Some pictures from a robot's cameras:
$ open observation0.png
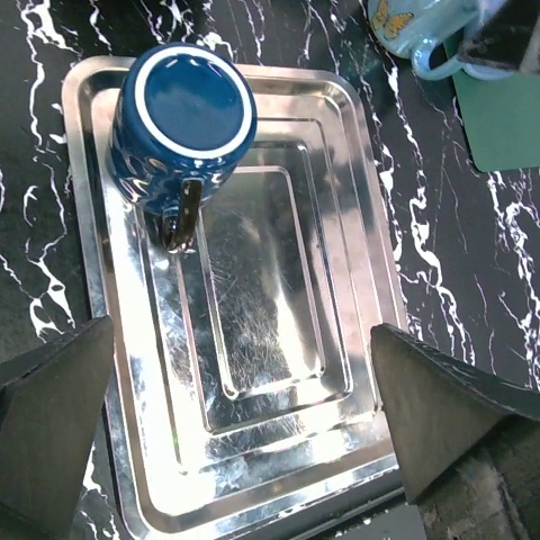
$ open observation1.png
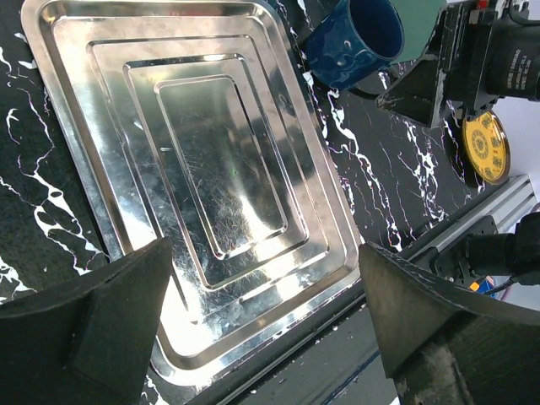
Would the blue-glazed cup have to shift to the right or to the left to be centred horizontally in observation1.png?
left
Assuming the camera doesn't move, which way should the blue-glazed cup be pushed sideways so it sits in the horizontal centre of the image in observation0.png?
right
